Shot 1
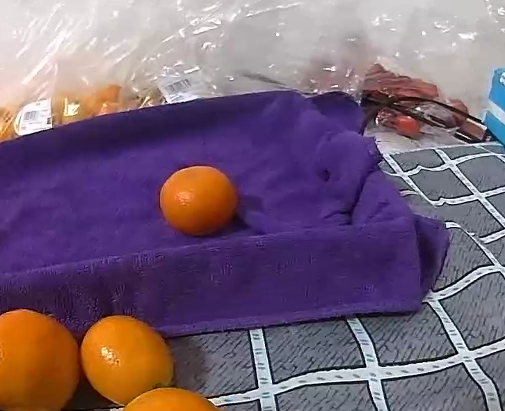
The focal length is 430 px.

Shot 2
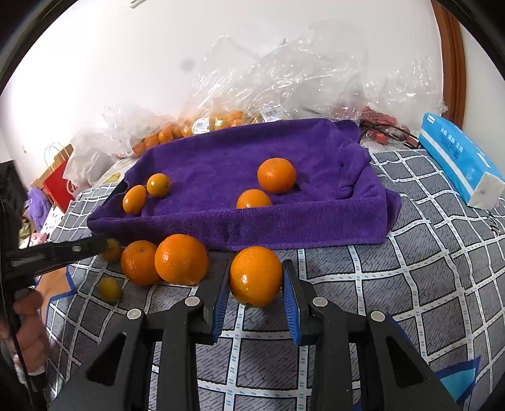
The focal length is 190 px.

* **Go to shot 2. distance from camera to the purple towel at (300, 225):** 0.14 m
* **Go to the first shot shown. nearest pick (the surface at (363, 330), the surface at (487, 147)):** the surface at (363, 330)
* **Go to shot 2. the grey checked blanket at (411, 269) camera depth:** 0.11 m
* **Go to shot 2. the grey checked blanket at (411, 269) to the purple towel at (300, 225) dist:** 0.10 m
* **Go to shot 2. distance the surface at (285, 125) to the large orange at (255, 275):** 0.26 m
